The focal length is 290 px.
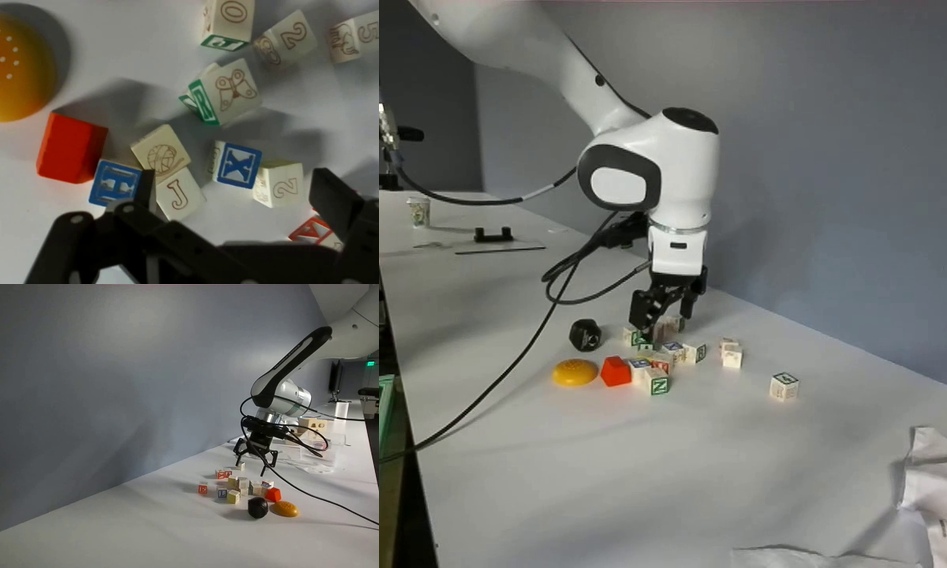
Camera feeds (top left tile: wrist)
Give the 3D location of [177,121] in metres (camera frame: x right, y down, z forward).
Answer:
(-0.010, -0.016, 0.226)

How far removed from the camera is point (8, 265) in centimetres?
20.3

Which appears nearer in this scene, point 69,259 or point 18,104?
point 69,259

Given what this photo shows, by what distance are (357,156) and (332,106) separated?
5.5cm

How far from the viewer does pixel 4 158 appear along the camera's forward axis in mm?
197

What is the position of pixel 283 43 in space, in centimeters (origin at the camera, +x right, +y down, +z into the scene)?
(6.7, -7.1, 21.0)

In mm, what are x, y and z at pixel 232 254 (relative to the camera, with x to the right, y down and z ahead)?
(13, 34, 89)

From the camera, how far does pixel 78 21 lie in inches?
7.94

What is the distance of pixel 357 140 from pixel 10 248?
0.988 feet

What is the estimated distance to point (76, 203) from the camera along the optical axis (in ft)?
0.694

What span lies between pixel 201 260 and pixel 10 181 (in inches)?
6.89

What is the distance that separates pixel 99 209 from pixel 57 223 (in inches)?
4.57

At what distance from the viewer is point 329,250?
0.095 meters

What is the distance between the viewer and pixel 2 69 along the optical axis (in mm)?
175

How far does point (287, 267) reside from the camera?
8.7 centimetres

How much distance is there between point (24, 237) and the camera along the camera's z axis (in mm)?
204

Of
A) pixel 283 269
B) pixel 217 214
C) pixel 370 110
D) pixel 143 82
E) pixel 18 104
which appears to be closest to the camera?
pixel 283 269

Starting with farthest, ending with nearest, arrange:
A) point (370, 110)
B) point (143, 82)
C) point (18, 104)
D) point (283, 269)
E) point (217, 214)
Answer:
1. point (370, 110)
2. point (217, 214)
3. point (143, 82)
4. point (18, 104)
5. point (283, 269)

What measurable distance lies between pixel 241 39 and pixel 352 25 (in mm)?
94

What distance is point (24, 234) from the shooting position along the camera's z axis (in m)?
0.204

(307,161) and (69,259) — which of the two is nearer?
(69,259)

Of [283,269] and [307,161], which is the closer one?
[283,269]

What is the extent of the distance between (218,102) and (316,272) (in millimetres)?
105
